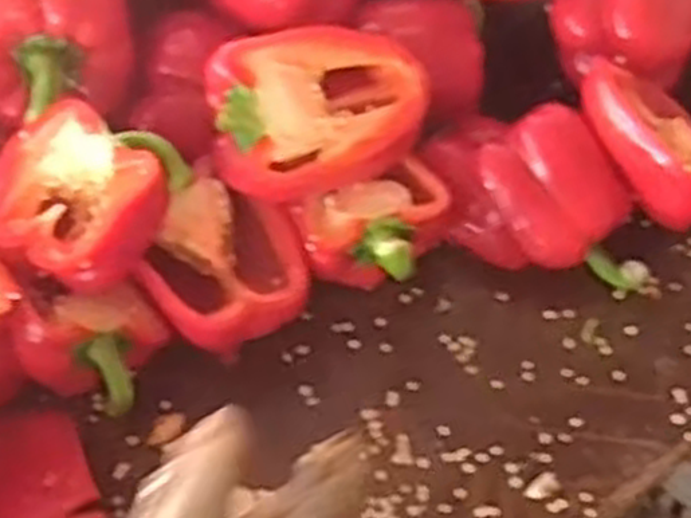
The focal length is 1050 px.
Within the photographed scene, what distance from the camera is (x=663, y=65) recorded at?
0.585 m

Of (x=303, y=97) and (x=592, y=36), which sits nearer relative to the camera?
(x=303, y=97)

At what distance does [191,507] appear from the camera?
11.71 inches

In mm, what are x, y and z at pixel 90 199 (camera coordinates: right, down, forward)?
(-121, -28, 509)

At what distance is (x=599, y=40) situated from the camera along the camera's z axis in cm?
58.4

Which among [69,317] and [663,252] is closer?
[69,317]

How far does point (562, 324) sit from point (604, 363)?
3.0 cm

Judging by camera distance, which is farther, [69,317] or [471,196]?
[471,196]

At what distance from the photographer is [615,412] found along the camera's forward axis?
0.527m

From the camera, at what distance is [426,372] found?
544mm

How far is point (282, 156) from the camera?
520 millimetres

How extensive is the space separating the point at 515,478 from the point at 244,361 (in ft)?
0.502

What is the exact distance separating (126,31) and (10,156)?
9.7 cm

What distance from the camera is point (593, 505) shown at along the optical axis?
0.503 meters

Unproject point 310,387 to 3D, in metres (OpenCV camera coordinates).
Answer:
(-0.018, 0.066, 0.547)

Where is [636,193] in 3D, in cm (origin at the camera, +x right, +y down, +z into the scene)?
(15.6, -3.5, 55.3)

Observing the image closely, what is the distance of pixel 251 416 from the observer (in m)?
0.544

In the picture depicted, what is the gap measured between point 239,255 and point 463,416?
0.148 meters

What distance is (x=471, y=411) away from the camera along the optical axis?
1.742 ft

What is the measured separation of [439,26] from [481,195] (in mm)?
100

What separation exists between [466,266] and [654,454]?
0.144m
